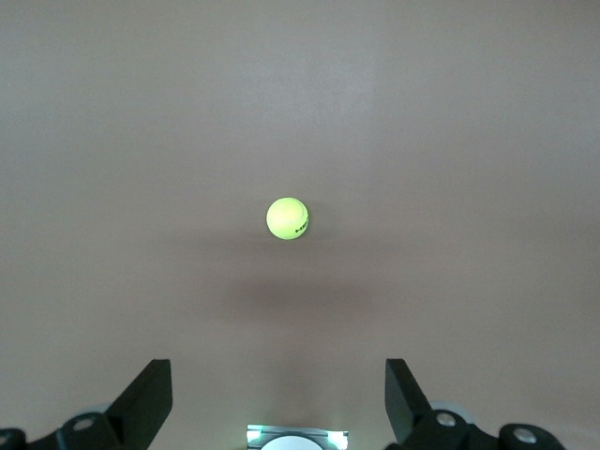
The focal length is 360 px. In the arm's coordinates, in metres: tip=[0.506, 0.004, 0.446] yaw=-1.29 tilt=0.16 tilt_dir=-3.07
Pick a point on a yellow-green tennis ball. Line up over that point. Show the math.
Yellow-green tennis ball: at (288, 213)
Spot straight below the gripper: (305, 201)
Gap right in the picture: about -0.024 m
Gap up in the picture: about -0.009 m
Picture right, in the arm's axes = (cos(yaw), sin(yaw)) = (cos(-1.29), sin(-1.29)) = (0.277, -0.961)
Picture up, in the arm's axes = (-sin(yaw), cos(yaw)) = (0.961, 0.277)
Move = gap right * picture right + gap up * picture up = -0.024 * (0.277, -0.961) + (-0.009) * (0.961, 0.277) = (-0.015, 0.021) m
New position = tip + move = (0.506, 0.004) + (-0.015, 0.021) = (0.491, 0.025) m
Length of the move = sqrt((-0.015)^2 + 0.021^2) = 0.026 m
Lined up to begin with (within 0.02 m)? 0.026 >= 0.02, so no
